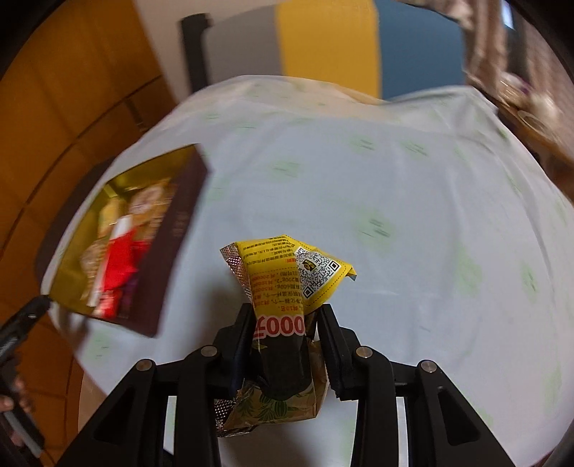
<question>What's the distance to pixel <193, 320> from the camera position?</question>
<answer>It's 19.0cm away.</answer>
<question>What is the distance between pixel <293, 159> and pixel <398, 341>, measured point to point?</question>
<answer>Somewhere around 26.1cm.</answer>
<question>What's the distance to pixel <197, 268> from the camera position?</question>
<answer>Estimated at 22.1cm.</answer>
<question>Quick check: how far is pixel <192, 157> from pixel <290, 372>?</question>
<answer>My estimate is 29.0cm.</answer>
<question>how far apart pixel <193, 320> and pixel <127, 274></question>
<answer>I'd say 9.1cm.</answer>
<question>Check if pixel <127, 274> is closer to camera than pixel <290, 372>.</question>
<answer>No.</answer>
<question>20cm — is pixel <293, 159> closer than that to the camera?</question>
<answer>No.</answer>
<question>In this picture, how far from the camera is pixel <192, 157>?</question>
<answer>26.7cm or so.</answer>
